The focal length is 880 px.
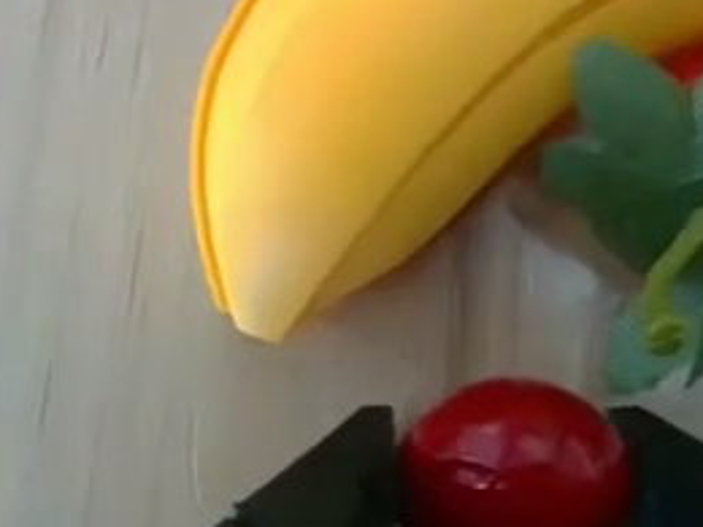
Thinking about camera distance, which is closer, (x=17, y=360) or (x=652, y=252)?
(x=652, y=252)

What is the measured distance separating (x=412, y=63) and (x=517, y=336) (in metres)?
0.040

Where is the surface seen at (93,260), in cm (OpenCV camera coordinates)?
(-3.4, 0.0, 12.0)

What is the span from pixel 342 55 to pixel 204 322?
0.044 meters

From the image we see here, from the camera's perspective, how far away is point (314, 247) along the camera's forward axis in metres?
0.095

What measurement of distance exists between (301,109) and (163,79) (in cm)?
3.9

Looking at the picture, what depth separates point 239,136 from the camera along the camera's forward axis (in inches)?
3.66

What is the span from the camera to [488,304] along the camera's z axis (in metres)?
0.112

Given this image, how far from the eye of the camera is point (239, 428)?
0.114 meters

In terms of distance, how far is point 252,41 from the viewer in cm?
9.3

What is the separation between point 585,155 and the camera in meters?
0.093

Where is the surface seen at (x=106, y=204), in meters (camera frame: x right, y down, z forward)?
(-0.033, -0.008, 0.121)

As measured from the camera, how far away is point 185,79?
0.398ft

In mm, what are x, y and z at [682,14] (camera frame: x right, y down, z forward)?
(35, -27, 91)

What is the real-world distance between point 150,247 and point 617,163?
0.062m

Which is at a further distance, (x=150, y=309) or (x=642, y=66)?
(x=150, y=309)

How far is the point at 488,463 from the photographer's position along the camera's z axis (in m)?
0.089

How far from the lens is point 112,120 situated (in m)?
0.122

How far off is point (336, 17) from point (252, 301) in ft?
0.106

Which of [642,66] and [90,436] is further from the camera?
[90,436]
